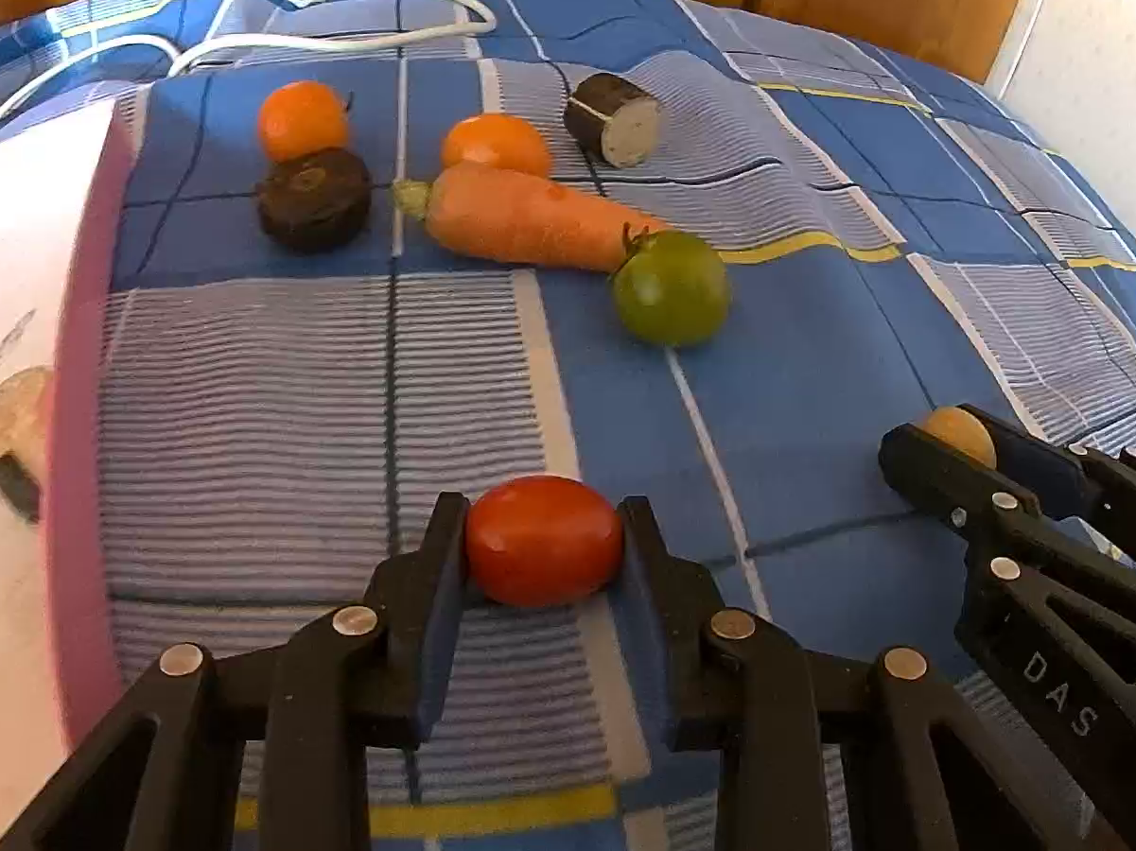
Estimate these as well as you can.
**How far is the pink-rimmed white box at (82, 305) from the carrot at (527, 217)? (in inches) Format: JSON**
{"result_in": 5.3}

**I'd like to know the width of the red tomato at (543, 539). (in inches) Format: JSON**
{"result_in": 1.2}

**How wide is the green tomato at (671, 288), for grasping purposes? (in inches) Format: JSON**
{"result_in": 1.3}

